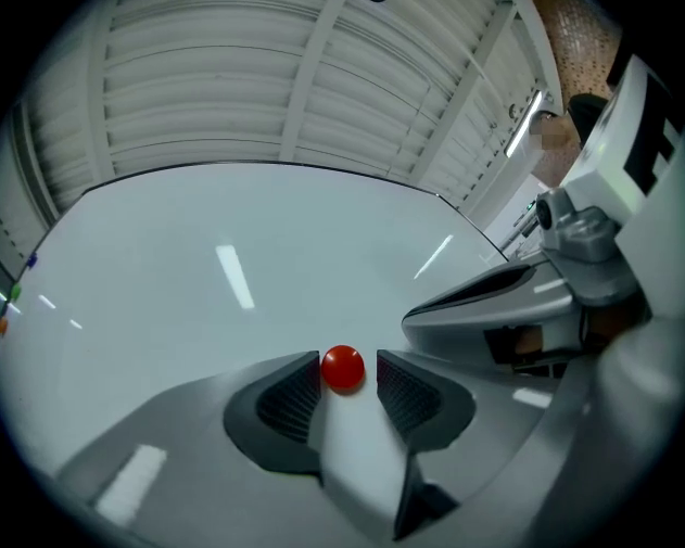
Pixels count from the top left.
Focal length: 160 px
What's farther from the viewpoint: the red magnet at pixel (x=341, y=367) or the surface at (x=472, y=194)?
the surface at (x=472, y=194)
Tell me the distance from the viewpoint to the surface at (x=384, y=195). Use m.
0.338 m
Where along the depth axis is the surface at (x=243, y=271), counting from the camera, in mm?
127 mm
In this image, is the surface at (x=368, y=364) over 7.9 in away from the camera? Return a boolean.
false
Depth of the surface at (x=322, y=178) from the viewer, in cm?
30.7 cm
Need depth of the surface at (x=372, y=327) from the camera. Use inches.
5.1 in
